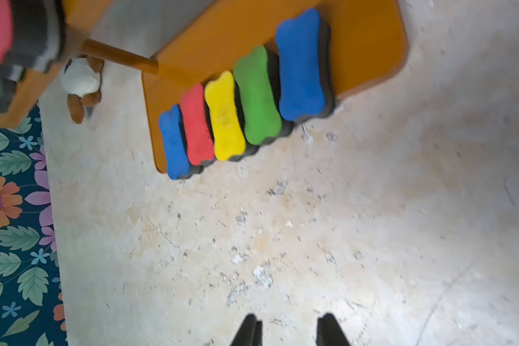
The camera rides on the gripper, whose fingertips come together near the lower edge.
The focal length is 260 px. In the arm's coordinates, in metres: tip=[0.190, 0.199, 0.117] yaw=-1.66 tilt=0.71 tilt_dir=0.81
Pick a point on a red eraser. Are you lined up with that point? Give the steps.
Red eraser: at (201, 154)
Going straight down, the gripper lands at: (371, 248)
Offset right in the picture ≈ -0.147 m
Offset up in the picture ≈ 0.066 m
Picture right, in the arm's axes = (cos(yaw), sin(yaw)) = (cos(-1.66), sin(-1.66)) = (-0.089, -0.996)
Picture up, in the arm's axes = (-sin(yaw), cos(yaw)) = (0.996, -0.089)
Move = offset right × picture right + offset up × picture up = -0.147 × (-0.089, -0.996) + 0.066 × (0.996, -0.089) = (0.079, 0.141) m
New position = tip + move = (0.190, 0.199) + (0.079, 0.141) = (0.269, 0.340) m
Distance to move = √(0.079² + 0.141²) = 0.162 m
Lined up (within 0.02 m)? 0.162 ≥ 0.02, so no
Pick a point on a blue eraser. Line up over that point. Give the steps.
Blue eraser: at (306, 95)
Going straight down, the gripper lands at: (371, 248)
Offset right in the picture ≈ -0.038 m
Offset up in the picture ≈ 0.102 m
Picture right, in the arm's axes = (cos(yaw), sin(yaw)) = (cos(-1.66), sin(-1.66)) = (-0.089, -0.996)
Picture up, in the arm's axes = (-sin(yaw), cos(yaw)) = (0.996, -0.089)
Move = offset right × picture right + offset up × picture up = -0.038 × (-0.089, -0.996) + 0.102 × (0.996, -0.089) = (0.105, 0.029) m
New position = tip + move = (0.190, 0.199) + (0.105, 0.029) = (0.295, 0.228) m
Distance to move = √(0.105² + 0.029²) = 0.109 m
Lined up to begin with (within 0.02 m)? 0.109 ≥ 0.02, so no
